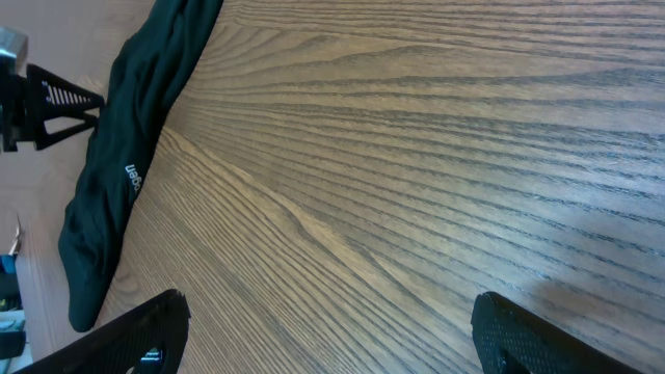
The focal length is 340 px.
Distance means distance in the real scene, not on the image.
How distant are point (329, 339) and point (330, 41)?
0.20 m

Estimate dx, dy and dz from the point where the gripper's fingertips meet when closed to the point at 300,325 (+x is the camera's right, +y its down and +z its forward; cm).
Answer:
(-1.8, 5.2, 11.4)

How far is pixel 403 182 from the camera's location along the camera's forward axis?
0.18m

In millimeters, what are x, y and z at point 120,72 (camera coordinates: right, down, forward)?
(-288, -156, 458)

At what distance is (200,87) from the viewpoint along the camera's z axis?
349 mm

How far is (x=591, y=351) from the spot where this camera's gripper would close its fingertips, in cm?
5.9

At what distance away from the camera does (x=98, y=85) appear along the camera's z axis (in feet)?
1.89

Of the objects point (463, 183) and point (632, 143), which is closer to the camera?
point (632, 143)

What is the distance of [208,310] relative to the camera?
0.882 feet

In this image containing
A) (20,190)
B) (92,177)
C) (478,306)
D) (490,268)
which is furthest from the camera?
(20,190)

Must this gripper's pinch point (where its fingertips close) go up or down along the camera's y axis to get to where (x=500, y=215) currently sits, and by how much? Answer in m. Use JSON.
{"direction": "up", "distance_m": 0.021}

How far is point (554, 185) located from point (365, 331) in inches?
4.61

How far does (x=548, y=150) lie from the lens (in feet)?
0.48

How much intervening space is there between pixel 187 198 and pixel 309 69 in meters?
0.17

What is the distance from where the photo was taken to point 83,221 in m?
0.41

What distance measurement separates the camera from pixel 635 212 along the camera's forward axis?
124mm

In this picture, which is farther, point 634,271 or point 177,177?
point 177,177

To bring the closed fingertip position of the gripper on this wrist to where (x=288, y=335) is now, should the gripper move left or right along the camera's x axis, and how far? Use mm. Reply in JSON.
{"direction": "left", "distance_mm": 26}

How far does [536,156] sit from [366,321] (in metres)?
0.12

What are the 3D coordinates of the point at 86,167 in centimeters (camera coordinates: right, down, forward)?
(-31.8, -2.3, 43.7)

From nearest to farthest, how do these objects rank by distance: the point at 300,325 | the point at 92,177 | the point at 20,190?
the point at 300,325, the point at 92,177, the point at 20,190

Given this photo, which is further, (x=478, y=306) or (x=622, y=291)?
(x=622, y=291)

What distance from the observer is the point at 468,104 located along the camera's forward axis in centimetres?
17.1

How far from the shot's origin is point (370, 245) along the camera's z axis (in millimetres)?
191

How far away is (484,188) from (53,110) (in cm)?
46.1

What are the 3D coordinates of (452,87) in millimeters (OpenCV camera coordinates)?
(65, -52, 178)

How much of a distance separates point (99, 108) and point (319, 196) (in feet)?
1.36
